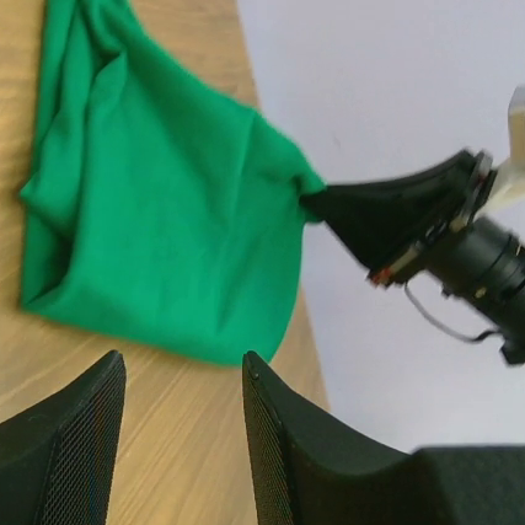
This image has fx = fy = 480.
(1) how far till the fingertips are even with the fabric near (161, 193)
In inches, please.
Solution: 7 inches.
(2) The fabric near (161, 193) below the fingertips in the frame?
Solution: No.
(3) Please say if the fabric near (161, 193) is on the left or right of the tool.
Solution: It's left for the fabric near (161, 193).
